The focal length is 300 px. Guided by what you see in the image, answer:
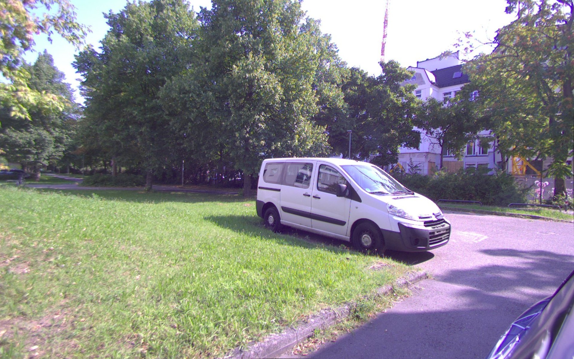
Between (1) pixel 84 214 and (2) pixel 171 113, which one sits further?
(2) pixel 171 113

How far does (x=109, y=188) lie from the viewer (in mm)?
20379

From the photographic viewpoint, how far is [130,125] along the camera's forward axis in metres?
16.9

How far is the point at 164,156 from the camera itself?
699 inches

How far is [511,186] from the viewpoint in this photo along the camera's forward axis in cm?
1735

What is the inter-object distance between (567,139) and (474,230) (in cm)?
1155

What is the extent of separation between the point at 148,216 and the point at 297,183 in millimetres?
3563

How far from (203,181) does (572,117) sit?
98.3ft

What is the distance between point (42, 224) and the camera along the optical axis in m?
4.57

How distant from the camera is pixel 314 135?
14751 millimetres

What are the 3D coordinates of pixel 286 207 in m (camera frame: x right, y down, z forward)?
(0.07, 0.74, 7.36)

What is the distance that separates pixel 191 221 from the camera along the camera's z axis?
23.3ft

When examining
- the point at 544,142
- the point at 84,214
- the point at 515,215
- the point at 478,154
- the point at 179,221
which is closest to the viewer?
the point at 84,214

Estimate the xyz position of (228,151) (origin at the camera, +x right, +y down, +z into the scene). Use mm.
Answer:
(-2926, -1257, 15897)

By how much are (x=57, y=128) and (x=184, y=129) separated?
24203mm

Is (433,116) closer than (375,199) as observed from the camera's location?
No

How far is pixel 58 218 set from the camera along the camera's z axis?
5106 millimetres

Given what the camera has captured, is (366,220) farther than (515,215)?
No

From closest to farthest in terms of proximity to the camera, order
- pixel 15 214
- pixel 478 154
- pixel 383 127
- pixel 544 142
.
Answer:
pixel 15 214, pixel 544 142, pixel 383 127, pixel 478 154

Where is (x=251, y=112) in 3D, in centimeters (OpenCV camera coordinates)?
(-148, -285, 1390)

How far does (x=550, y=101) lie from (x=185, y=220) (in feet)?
72.6

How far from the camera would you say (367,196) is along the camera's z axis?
18.4ft

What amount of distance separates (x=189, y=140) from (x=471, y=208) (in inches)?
563
